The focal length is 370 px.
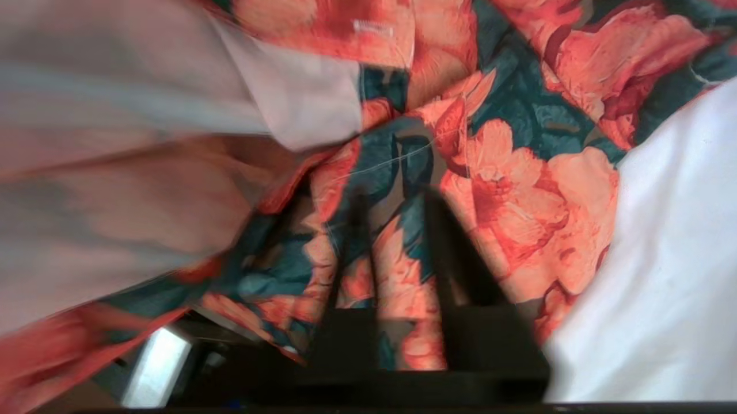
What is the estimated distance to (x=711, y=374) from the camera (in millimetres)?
233

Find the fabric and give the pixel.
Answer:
(517, 190)
